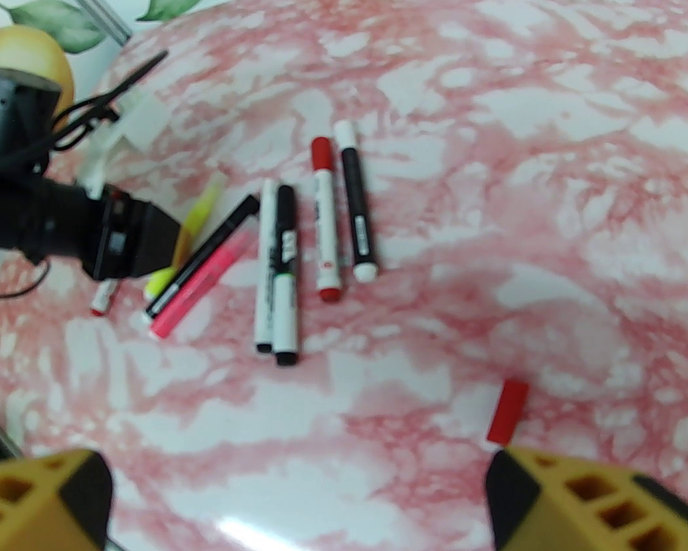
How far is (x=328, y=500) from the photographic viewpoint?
0.252 meters

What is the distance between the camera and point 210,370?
0.321m

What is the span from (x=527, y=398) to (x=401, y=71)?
30.0cm

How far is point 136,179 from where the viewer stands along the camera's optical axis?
454mm

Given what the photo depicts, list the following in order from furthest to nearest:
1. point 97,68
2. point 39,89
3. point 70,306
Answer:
point 97,68, point 70,306, point 39,89

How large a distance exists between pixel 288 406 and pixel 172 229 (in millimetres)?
161

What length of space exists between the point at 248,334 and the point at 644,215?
0.304m

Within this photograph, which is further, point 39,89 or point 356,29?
point 356,29

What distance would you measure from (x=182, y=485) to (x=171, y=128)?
0.389 meters

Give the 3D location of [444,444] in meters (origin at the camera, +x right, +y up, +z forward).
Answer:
(0.062, -0.101, 0.245)

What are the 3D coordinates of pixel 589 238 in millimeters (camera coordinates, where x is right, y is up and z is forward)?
(166, 24, 259)

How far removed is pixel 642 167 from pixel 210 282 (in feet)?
1.167

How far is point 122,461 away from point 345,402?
205 mm

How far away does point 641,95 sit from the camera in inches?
10.92

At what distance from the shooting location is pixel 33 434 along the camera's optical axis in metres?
0.363

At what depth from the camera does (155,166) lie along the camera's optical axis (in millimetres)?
450

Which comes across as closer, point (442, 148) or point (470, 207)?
point (470, 207)

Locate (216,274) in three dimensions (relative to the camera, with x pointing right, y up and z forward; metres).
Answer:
(-0.103, 0.001, 0.348)

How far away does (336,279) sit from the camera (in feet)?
0.983

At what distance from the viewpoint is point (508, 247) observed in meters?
0.278

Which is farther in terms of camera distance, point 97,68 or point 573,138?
point 97,68

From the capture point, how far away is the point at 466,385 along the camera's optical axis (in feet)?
0.834

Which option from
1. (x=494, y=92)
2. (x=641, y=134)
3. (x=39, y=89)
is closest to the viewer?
(x=39, y=89)
